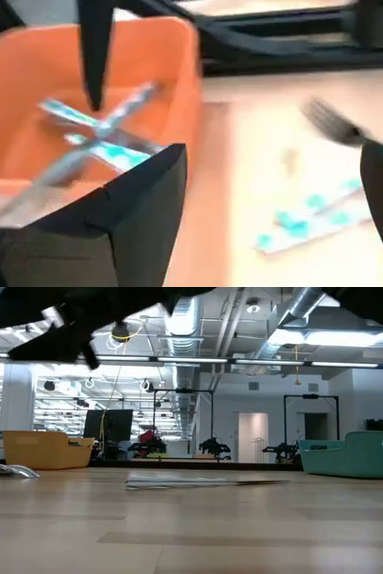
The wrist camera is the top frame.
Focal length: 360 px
Operator check: the orange tray @ (54, 91) left or right of TCP? Answer: left
How much more must the gripper move forward for its fingers to be level with the orange tray @ (54, 91) (cm)? No need to be exact. Leave out the unit. Answer: 23
